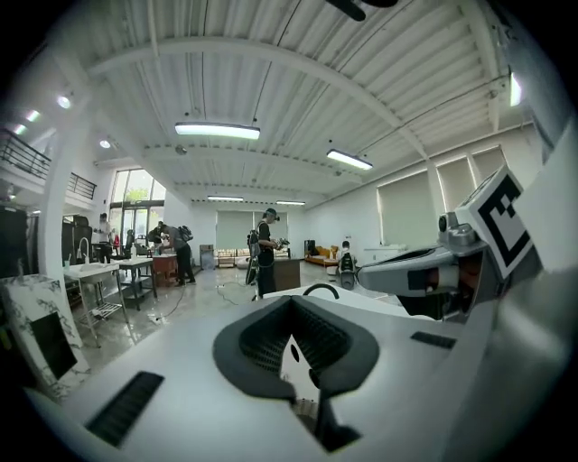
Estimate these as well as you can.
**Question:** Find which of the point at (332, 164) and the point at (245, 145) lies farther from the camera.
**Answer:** The point at (332, 164)

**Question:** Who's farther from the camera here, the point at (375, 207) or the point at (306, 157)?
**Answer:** The point at (375, 207)

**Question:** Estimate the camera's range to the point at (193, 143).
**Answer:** Approx. 198 cm

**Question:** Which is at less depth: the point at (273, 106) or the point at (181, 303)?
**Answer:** The point at (273, 106)

